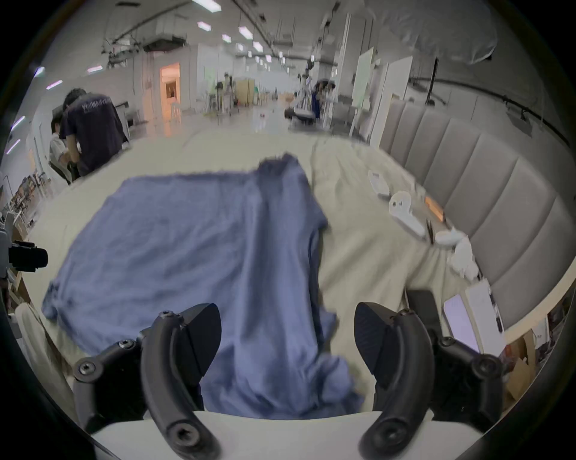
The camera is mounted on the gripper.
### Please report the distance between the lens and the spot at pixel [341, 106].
119.2 in.

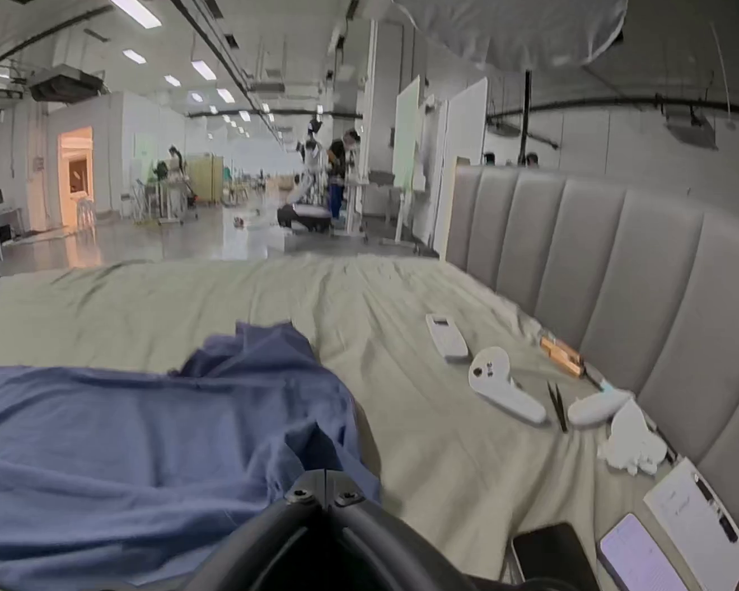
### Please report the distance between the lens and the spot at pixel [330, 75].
239.8 in.

